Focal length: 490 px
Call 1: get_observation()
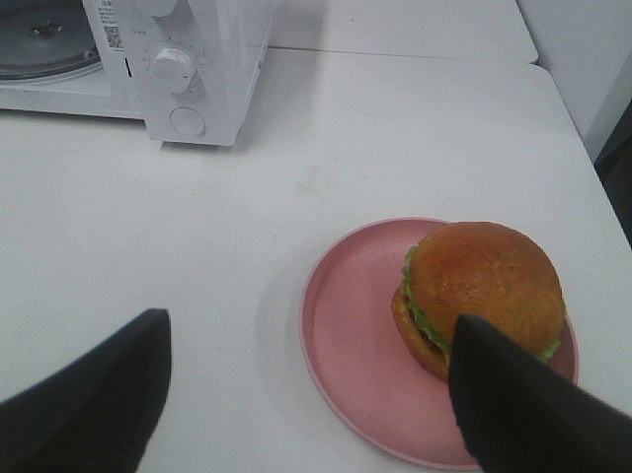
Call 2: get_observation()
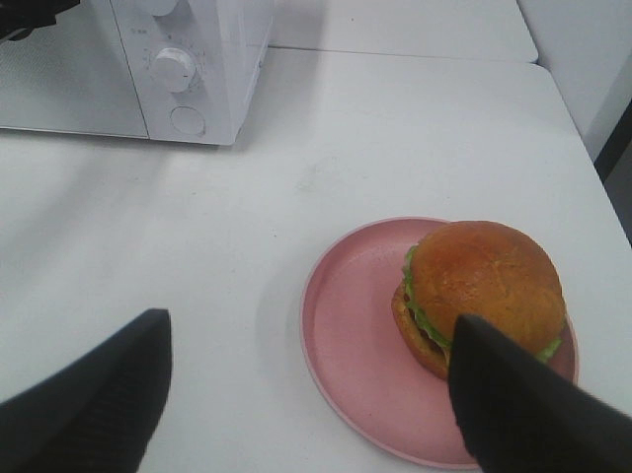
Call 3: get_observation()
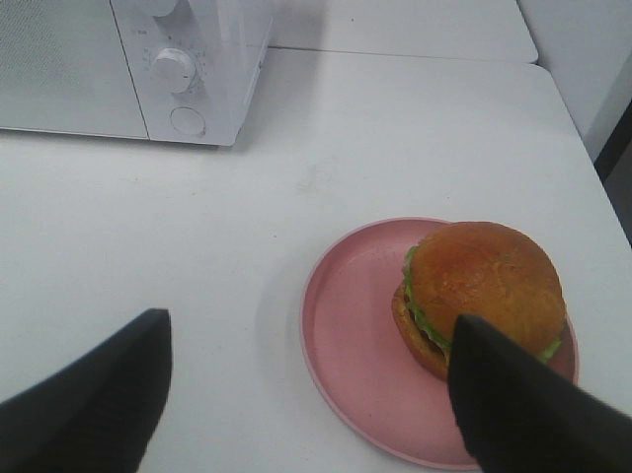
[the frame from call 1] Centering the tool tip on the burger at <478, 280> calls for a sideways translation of 102mm right.
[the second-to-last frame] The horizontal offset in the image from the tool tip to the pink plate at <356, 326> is 35mm right.
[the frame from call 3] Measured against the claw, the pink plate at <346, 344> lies right.
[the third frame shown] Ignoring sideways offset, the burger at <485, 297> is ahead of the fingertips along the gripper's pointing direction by 158mm.
